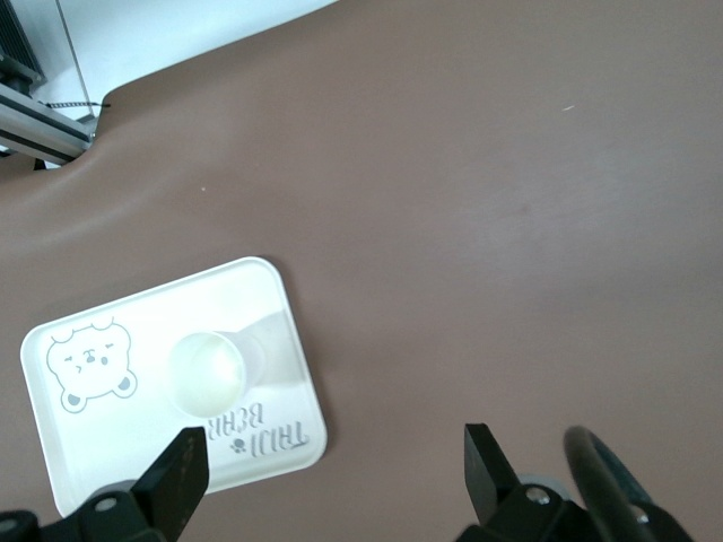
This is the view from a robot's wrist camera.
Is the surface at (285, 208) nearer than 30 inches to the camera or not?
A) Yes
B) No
A)

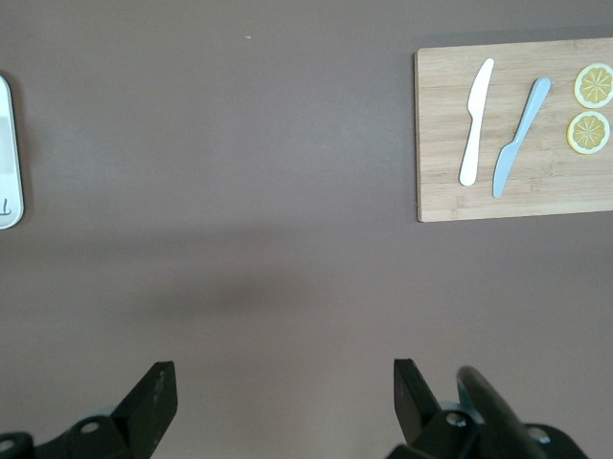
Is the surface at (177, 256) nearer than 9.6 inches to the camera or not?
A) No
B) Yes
A)

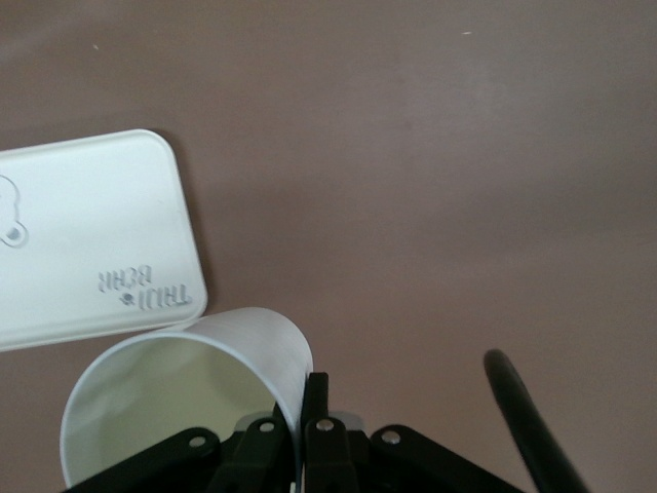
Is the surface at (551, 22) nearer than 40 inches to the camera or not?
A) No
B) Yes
B)

